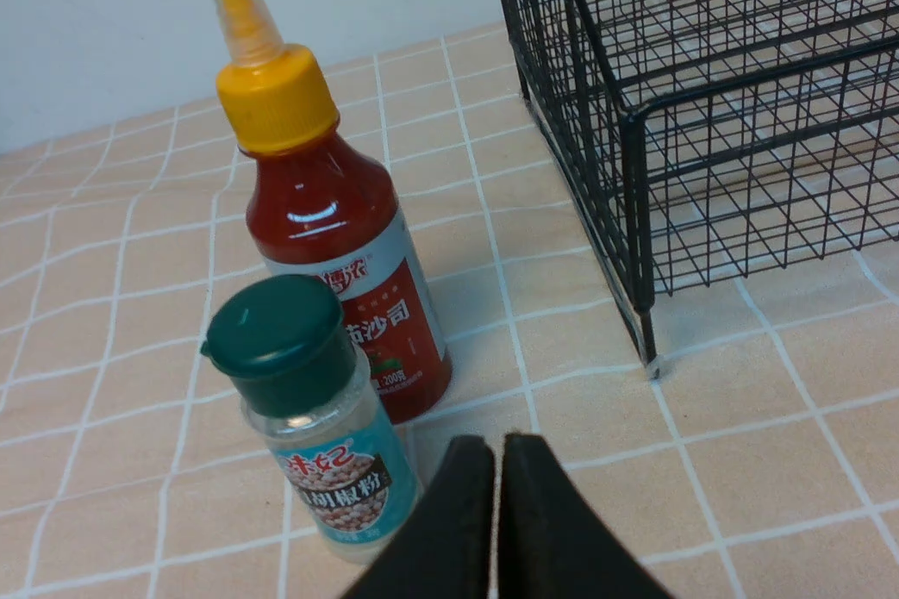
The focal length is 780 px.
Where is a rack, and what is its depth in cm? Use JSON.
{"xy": [782, 117], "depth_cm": 39.5}
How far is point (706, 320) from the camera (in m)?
0.307
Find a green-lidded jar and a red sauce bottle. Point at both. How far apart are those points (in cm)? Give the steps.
Green-lidded jar: pixel (276, 346), depth ~ 19.4 cm
Red sauce bottle: pixel (326, 218), depth ~ 23.8 cm
Difference across the image ~ 3.7 cm
Depth difference = 23.8 - 19.4 = 4.4 cm
Distance = sqrt(difference across the image**2 + depth difference**2) = sqrt(3.7**2 + 4.4**2) = 5.7 cm
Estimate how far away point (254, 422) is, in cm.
21.1
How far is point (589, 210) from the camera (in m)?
0.326
